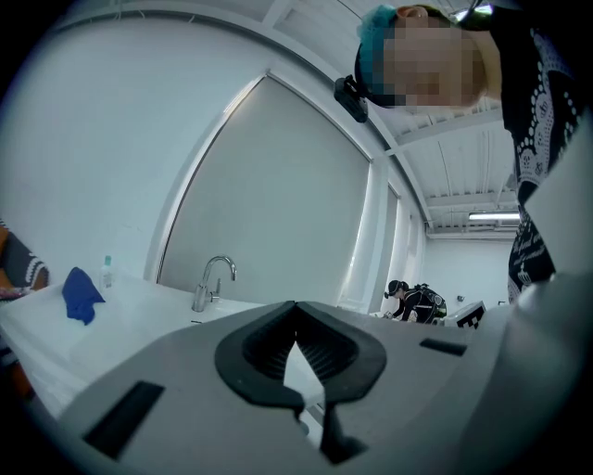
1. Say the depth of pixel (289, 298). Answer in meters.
0.999 m, roughly.
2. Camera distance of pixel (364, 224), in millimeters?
It's roughly 1504 mm from the lens.
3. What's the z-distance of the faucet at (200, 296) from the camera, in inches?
The depth is 18.5 in.
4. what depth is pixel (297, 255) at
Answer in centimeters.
Approximately 103.4 cm.
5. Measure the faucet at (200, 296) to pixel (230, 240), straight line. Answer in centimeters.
My estimate is 36.9 cm.
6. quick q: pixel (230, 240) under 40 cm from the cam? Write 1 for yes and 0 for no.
0
